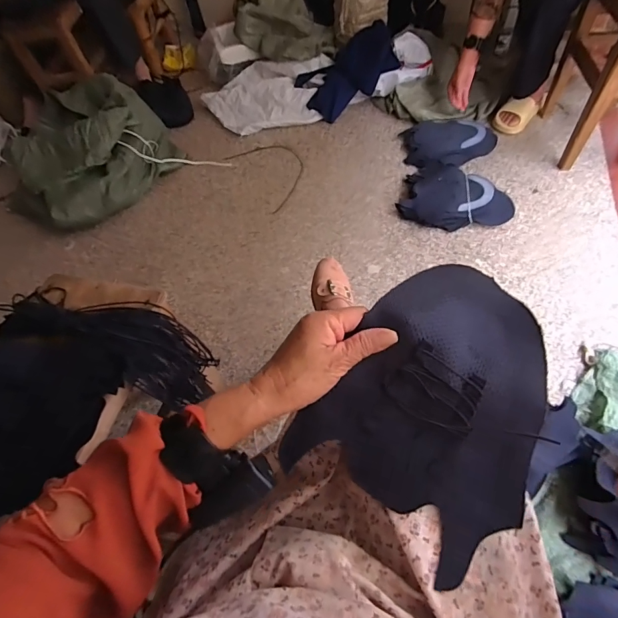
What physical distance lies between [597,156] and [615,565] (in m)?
1.13

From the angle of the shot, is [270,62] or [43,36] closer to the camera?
[43,36]

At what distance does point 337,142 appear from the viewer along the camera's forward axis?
4.549ft

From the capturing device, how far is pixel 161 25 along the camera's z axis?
1757 mm

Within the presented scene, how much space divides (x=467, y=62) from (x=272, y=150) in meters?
0.69

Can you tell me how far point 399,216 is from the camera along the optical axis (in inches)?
45.89

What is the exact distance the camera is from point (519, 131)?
1.31 meters

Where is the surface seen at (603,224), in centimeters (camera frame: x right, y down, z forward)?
(81.1, -23.2, 107.3)

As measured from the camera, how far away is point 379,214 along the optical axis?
3.851 feet

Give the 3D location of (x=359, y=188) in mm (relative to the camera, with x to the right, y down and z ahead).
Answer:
(162, -382, 1240)

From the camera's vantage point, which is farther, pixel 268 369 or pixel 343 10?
pixel 343 10

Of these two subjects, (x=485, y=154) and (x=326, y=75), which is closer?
(x=485, y=154)

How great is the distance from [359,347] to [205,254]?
0.94 metres

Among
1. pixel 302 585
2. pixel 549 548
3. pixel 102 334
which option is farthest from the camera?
pixel 549 548

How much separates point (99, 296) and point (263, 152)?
98.8cm

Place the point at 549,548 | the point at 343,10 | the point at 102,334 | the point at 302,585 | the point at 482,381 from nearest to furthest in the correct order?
the point at 302,585
the point at 482,381
the point at 102,334
the point at 549,548
the point at 343,10

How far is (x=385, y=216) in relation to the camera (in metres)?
1.17

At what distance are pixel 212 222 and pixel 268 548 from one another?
1076 mm

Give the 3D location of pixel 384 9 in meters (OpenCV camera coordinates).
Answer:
(0.273, -1.081, 1.408)

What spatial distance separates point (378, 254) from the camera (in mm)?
1096

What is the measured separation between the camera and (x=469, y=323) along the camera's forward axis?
1.127 ft

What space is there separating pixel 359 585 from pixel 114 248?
1.19 m

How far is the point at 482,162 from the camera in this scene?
1256 mm
